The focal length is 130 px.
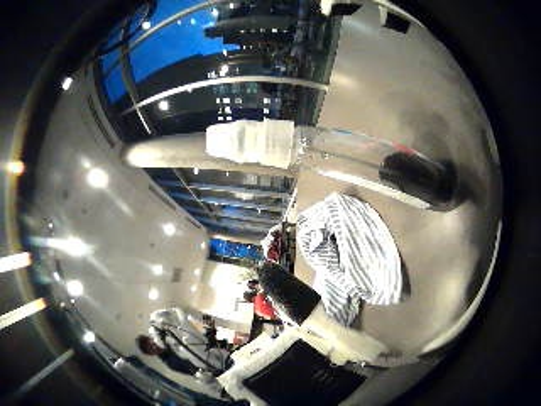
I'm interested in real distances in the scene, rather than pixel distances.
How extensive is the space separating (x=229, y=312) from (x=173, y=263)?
11.130 feet

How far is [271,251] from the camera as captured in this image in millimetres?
1708

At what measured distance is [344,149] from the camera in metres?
0.067

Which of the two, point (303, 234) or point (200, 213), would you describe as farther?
point (200, 213)

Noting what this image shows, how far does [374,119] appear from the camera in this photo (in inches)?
7.03

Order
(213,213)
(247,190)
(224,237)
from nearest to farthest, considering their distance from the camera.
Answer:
(247,190) → (213,213) → (224,237)

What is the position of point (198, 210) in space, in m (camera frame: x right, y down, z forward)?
(-3.152, 0.462, 5.171)

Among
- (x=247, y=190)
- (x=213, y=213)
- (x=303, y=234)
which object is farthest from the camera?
(x=213, y=213)

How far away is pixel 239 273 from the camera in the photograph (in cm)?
592.4

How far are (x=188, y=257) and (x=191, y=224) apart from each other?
5.026 ft

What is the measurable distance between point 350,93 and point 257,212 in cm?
524.5

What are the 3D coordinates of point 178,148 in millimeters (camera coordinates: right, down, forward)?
(-1396, -791, 1595)

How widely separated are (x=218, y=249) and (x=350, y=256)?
7.590 m

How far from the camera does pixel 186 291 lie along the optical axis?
13.658ft

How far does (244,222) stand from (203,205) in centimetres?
208.9

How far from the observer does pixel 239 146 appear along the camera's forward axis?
7.2cm

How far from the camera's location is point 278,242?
1754 millimetres

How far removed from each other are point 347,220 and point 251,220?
5.929 m

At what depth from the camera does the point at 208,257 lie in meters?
6.399

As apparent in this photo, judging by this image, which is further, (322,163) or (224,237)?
(224,237)

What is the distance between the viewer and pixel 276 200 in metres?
4.230

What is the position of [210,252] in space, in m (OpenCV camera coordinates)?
(-3.408, 3.004, 6.566)

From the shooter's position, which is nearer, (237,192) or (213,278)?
(237,192)
